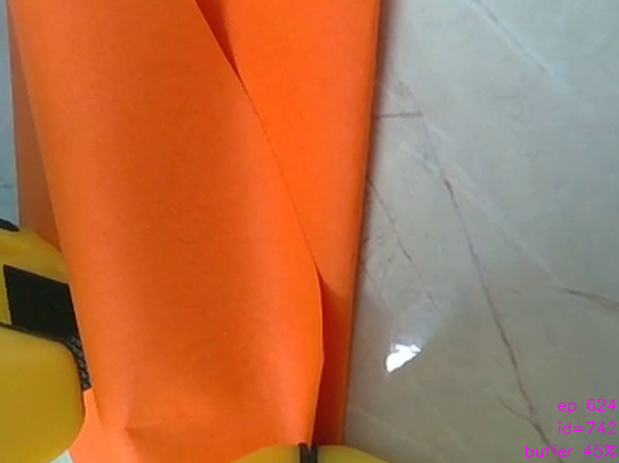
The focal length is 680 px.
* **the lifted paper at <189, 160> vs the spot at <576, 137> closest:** The spot at <576, 137>.
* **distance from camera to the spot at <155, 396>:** 4.1 inches.
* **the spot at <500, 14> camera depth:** 2.6 inches.
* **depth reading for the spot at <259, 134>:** 3.5 inches.
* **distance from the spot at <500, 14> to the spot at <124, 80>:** 2.0 inches.
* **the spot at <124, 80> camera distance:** 3.6 inches.
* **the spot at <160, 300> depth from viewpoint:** 3.9 inches.
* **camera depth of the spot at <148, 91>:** 3.6 inches.
